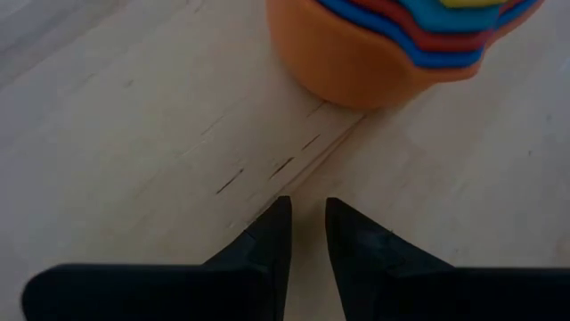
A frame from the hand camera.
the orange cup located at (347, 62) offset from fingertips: Right 0.010 m, then up 0.054 m, then forward 0.002 m
